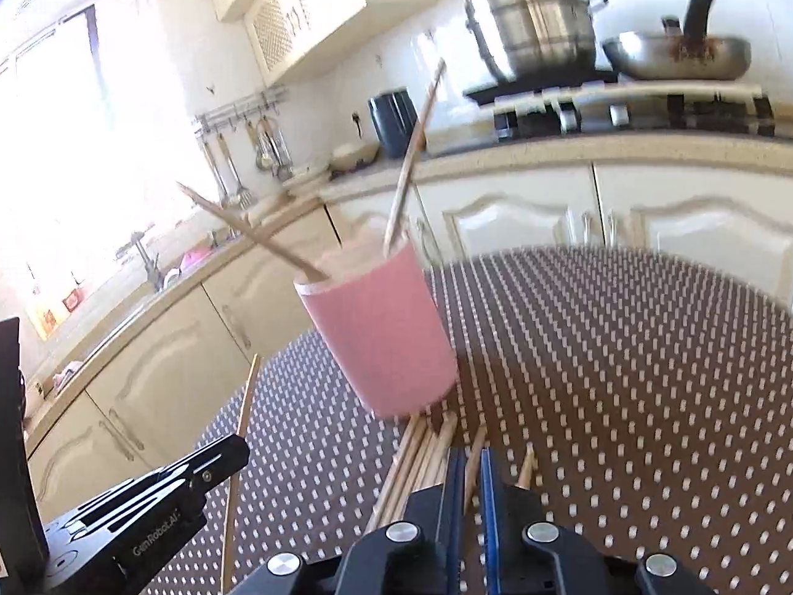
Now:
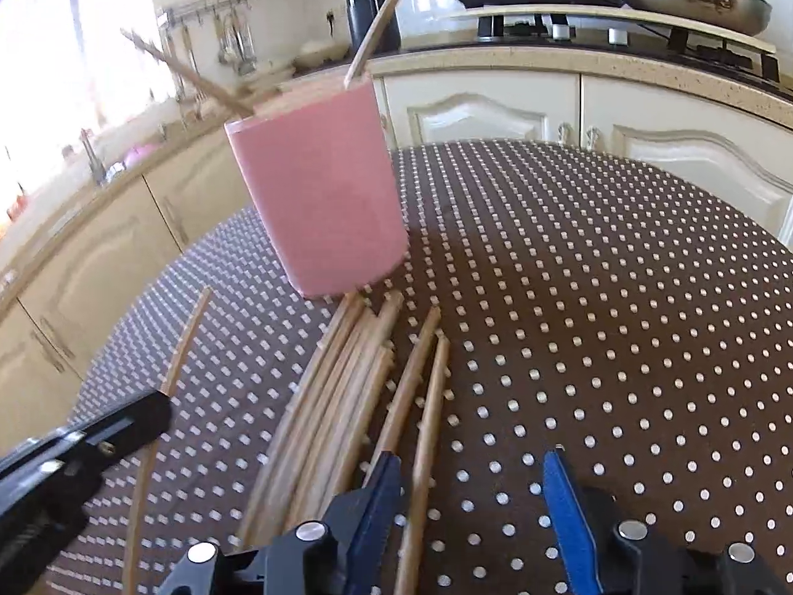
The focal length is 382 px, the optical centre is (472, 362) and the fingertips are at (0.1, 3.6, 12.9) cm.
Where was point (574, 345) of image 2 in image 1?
[591, 446]
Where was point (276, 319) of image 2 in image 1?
[354, 437]
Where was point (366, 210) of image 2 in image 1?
[420, 347]
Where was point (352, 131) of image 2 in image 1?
[403, 286]
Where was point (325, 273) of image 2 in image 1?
[391, 398]
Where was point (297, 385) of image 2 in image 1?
[379, 492]
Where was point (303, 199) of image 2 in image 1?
[368, 342]
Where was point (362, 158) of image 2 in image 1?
[414, 306]
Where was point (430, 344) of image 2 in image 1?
[480, 454]
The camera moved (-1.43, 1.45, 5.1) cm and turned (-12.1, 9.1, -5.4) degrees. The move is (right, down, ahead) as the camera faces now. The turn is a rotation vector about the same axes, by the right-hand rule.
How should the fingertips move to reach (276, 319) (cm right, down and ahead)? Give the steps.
In image 1: (354, 437)
Lens distortion: too large to triangulate
Estimated depth ≈ 19.8 cm
Right of the camera ≈ -11.3 cm
Down from the camera ≈ -2.5 cm
Offset = (right, down, depth) − fingertips = (-11.3, -2.5, 19.8) − (0.1, 3.6, 12.9) = (-11.4, -6.1, 6.9) cm
Would the fingertips close on that exact spot? no
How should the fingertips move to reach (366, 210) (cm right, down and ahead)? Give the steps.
In image 1: (420, 347)
Lens distortion: too large to triangulate
Estimated depth ≈ 18.0 cm
Right of the camera ≈ -5.5 cm
Down from the camera ≈ -7.8 cm
Offset = (right, down, depth) − fingertips = (-5.5, -7.8, 18.0) − (0.1, 3.6, 12.9) = (-5.6, -11.4, 5.1) cm
Would the fingertips close on that exact spot? no
